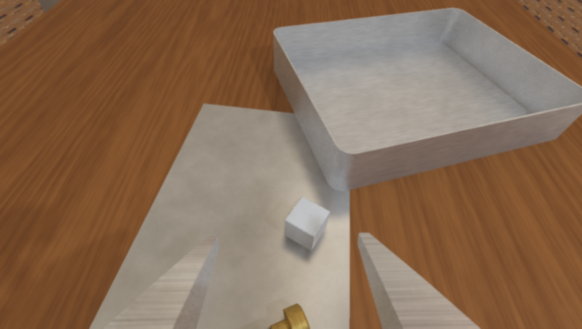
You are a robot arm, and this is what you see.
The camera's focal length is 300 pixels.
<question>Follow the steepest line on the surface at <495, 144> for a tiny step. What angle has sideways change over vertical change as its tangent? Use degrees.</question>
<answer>0°</answer>
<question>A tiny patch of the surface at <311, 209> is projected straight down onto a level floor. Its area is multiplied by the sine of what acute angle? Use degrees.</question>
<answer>90°</answer>
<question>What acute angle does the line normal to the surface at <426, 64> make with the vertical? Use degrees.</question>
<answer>0°</answer>
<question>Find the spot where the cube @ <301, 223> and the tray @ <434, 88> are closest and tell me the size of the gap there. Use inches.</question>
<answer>2.0 inches</answer>
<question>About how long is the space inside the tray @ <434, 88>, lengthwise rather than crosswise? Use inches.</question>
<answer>14.4 inches</answer>
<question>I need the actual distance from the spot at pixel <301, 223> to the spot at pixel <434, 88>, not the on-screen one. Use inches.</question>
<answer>14.5 inches</answer>
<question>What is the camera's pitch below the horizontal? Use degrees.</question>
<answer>50°</answer>
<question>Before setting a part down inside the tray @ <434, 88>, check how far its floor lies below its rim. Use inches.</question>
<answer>2.6 inches</answer>
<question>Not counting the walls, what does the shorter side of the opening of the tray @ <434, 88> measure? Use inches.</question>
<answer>11.4 inches</answer>
